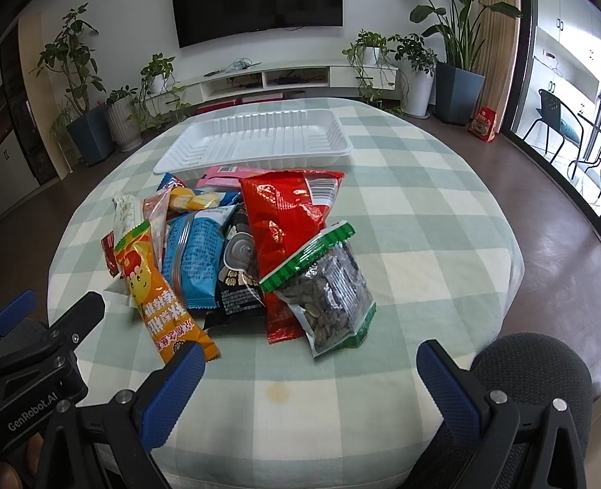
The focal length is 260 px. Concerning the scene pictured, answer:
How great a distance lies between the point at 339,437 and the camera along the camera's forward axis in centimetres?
12.2

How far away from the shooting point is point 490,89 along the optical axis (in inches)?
60.04

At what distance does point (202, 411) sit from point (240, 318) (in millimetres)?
73

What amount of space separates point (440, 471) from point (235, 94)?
2.270 metres

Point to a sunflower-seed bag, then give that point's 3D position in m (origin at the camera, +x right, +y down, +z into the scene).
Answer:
[330, 288], at (0.018, 0.026, 0.150)

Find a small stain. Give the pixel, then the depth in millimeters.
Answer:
(278, 393), 146 millimeters

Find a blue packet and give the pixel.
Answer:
(196, 254)

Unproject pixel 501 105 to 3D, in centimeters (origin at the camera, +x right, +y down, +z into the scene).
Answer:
(174.8, -130.4, 150.8)

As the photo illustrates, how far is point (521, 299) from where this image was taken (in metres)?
0.701

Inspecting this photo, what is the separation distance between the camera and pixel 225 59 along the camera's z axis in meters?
1.731

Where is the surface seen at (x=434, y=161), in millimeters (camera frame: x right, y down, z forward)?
(202, -130, 340)

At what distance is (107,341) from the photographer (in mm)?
175

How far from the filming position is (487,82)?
1512mm

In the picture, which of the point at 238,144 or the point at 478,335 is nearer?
the point at 478,335

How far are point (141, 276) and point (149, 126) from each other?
2.282m

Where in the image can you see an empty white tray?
[263,139]

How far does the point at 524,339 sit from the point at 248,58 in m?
2.420

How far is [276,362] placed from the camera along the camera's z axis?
0.161 m

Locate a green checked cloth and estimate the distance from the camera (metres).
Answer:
[414,213], 0.260 metres

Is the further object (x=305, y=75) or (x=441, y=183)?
(x=305, y=75)

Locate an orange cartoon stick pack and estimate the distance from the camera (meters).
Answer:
[158,296], 0.159 meters

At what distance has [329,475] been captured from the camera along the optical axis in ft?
0.347
